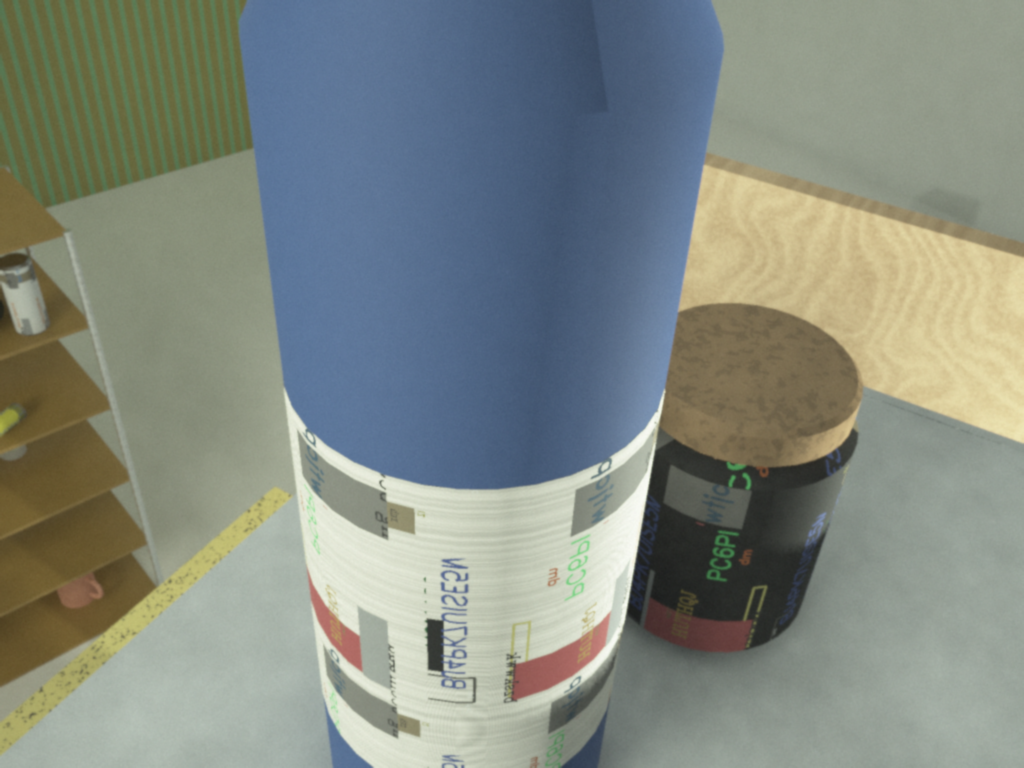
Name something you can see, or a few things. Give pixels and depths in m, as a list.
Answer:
- jar (742, 475): 0.303 m

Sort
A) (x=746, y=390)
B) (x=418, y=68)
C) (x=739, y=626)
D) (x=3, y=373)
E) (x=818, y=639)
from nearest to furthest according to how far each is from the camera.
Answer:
(x=418, y=68) < (x=746, y=390) < (x=739, y=626) < (x=818, y=639) < (x=3, y=373)

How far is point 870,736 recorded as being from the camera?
1.100 feet

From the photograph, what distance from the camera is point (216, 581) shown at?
0.375m

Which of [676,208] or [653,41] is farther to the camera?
[676,208]

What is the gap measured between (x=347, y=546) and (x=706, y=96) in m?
0.121

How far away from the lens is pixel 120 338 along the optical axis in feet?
9.500

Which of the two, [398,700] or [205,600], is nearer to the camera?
[398,700]

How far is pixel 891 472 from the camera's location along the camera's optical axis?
17.22 inches

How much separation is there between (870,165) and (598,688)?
3.949m

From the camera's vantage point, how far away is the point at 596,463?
0.206m

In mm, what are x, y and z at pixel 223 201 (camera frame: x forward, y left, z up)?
(3545, 1018, 644)

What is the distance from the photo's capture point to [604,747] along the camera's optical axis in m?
0.328

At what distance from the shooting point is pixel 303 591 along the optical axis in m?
0.373

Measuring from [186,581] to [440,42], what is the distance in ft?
3.230

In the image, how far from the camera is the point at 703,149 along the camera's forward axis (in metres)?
0.184

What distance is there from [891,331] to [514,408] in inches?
22.99

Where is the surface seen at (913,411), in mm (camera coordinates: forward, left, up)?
(470, -188, -13)
